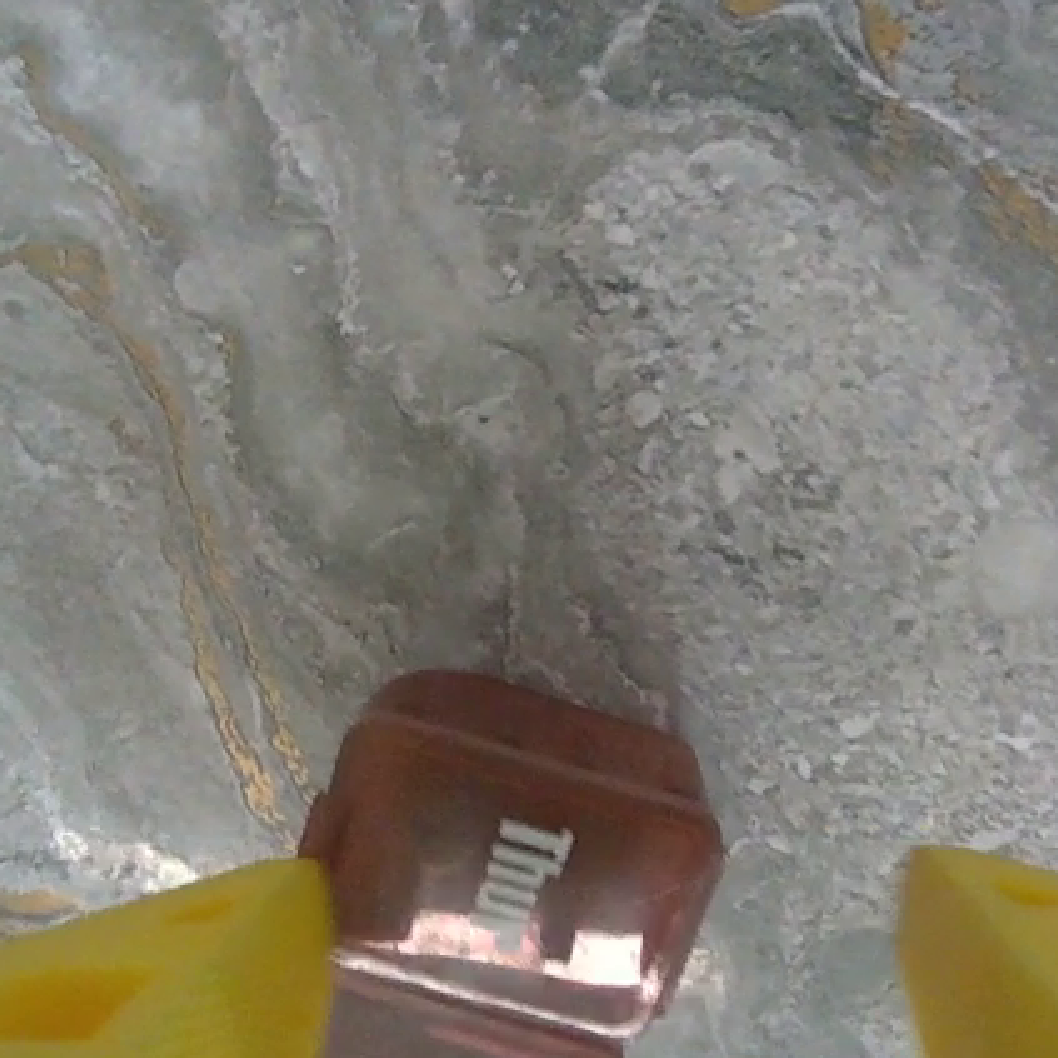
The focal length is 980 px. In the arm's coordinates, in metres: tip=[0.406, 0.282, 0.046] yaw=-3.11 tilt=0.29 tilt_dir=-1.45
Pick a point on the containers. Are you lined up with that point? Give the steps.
Containers: pixel (513, 869)
Where the gripper would land: (614, 901)
Error right in the picture: about -0.010 m
Error up in the picture: about 0.003 m
Picture right, in the arm's axes = (cos(yaw), sin(yaw)) = (cos(-3.11), sin(-3.11)) = (-1.000, -0.032)
Picture up, in the arm's axes = (-sin(yaw), cos(yaw)) = (0.032, -1.000)
Move = error right * picture right + error up * picture up = -0.010 * (-1.000, -0.032) + 0.003 * (0.032, -1.000) = (0.010, -0.003) m
New position = tip + move = (0.406, 0.282) + (0.010, -0.003) = (0.416, 0.279) m
Distance to move = sqrt(0.010^2 + (-0.003)^2) = 0.010 m
Lined up (within 0.02 m)? 0.010 < 0.02, so yes
